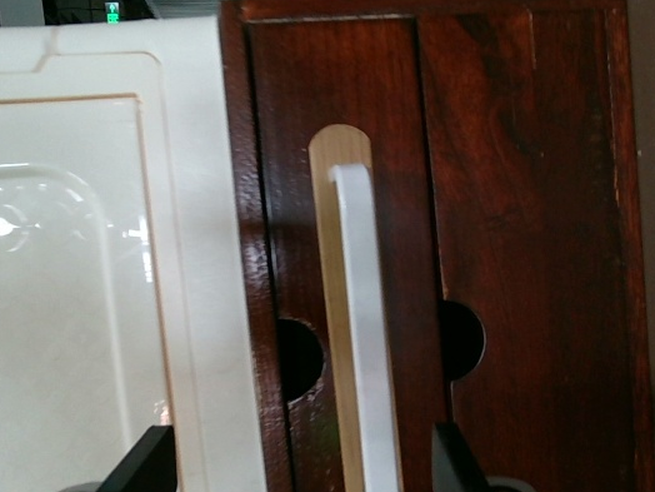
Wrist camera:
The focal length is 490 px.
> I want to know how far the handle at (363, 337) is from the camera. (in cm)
Approximately 20.3 cm.
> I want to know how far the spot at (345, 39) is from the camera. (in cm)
Approximately 22.8 cm.
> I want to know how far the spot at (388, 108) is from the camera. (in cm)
Approximately 23.1 cm.
